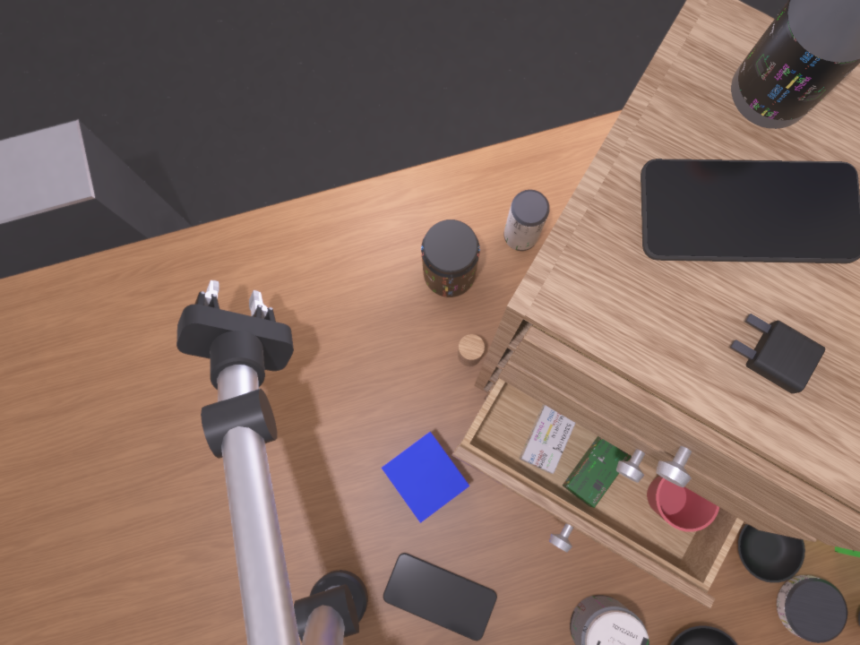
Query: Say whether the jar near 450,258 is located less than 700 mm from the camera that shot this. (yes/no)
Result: No
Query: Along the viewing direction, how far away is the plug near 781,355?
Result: 541 mm
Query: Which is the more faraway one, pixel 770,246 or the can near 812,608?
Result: The can near 812,608
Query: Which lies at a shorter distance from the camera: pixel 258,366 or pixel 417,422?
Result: Pixel 258,366
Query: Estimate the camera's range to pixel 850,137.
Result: 588 mm
